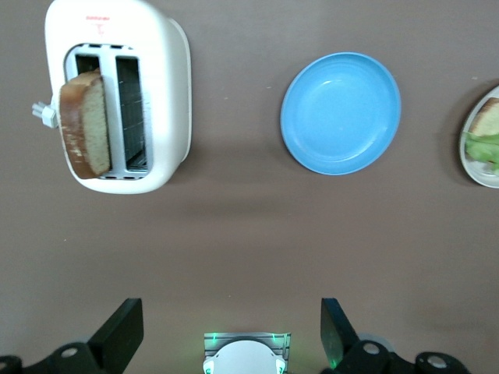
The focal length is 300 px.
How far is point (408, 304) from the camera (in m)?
0.672
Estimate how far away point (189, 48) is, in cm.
46.8
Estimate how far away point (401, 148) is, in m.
0.547
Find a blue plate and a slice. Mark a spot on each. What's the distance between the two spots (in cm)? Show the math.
Blue plate: pixel (340, 113), depth ≈ 51.1 cm
Slice: pixel (82, 103), depth ≈ 28.3 cm
Gap in the image plane ≈ 31.3 cm
Depth gap = 51.1 - 28.3 = 22.8 cm
Total distance = sqrt(gap in the image plane^2 + depth gap^2) = sqrt(31.3^2 + 22.8^2) = 38.7 cm
